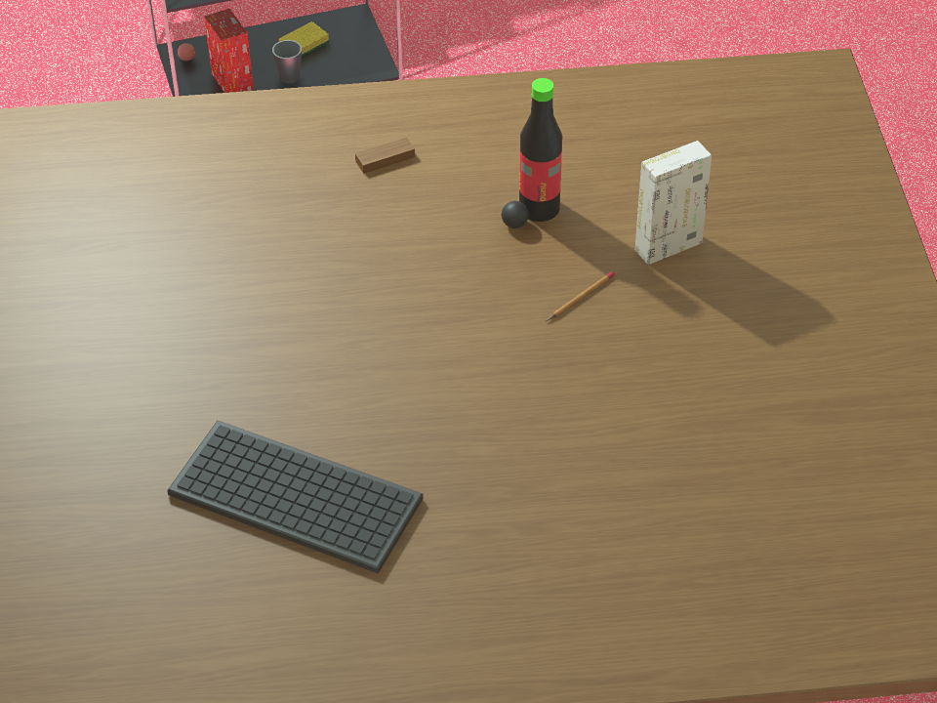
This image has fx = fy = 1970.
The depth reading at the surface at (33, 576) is 2.4 metres.
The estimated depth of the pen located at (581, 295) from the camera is 2.8 metres.
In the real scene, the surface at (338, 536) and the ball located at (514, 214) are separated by 0.6 metres, point to point.
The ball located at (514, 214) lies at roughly 2.8 metres from the camera.
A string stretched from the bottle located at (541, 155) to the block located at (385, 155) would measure 0.3 metres.
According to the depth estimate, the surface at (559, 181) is 2.8 metres from the camera.
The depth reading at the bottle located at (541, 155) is 2.8 metres.
